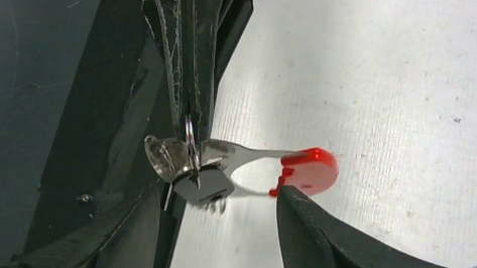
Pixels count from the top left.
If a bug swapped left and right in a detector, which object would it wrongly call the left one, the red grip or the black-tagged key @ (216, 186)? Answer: the red grip
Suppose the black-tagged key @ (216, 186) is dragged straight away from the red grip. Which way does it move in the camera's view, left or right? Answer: left
